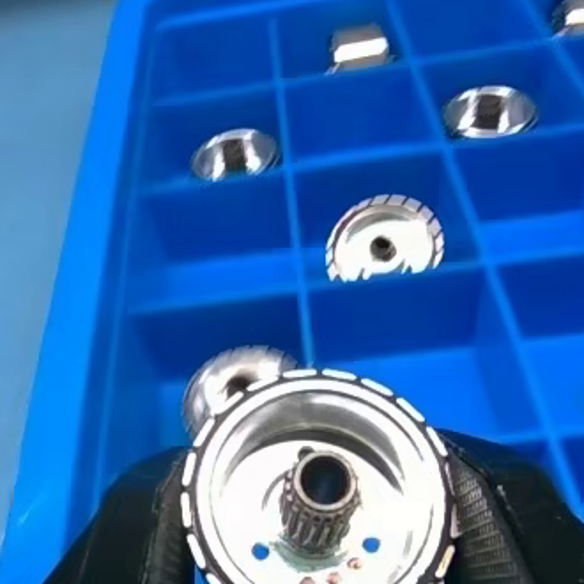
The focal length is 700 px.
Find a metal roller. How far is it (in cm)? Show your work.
Position in the image: (319, 505)
Edges: (183, 506), (452, 506)
Span in the image = 452 - 183 = 269 px
Real span ~ 3.5 cm
Distance = focal length * real span / span in the image = 700 * 3.5 / 269 = 9.1 cm
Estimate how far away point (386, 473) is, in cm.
9.6
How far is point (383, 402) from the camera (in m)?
0.098
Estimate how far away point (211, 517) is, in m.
0.092
